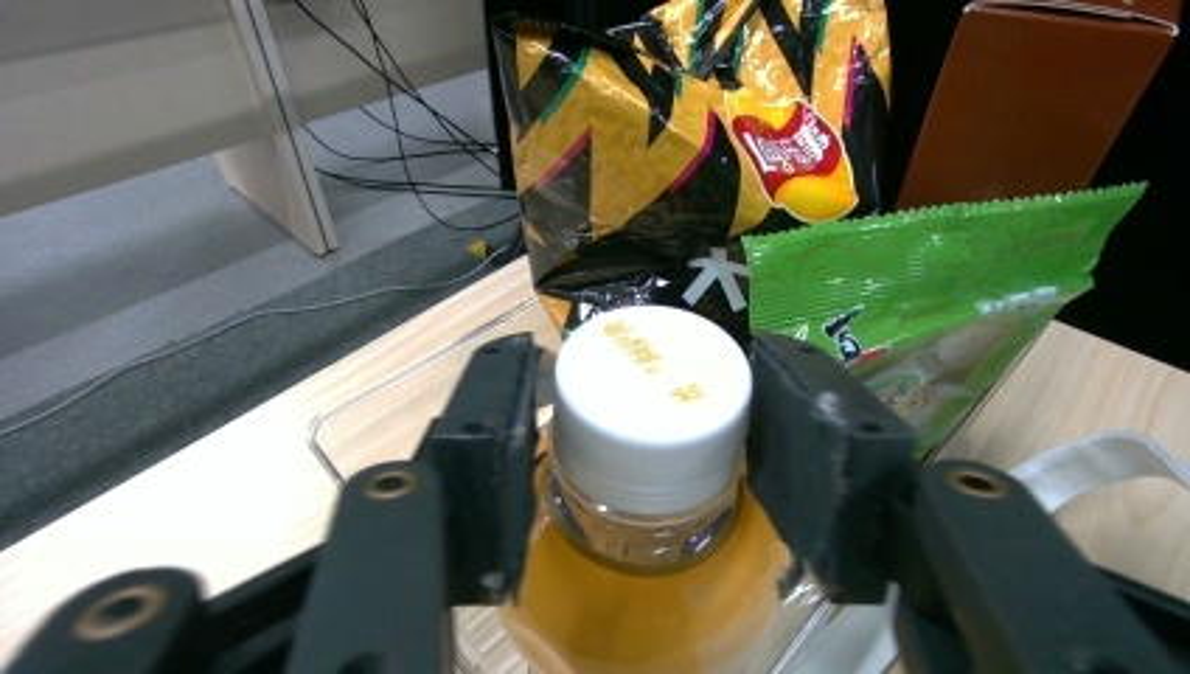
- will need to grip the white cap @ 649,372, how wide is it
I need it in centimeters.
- 2.3 cm
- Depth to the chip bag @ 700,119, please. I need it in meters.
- 0.169 m
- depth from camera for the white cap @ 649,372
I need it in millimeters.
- 78 mm
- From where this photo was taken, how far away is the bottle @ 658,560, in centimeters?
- 8.3 cm
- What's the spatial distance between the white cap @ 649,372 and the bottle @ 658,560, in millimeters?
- 26 mm
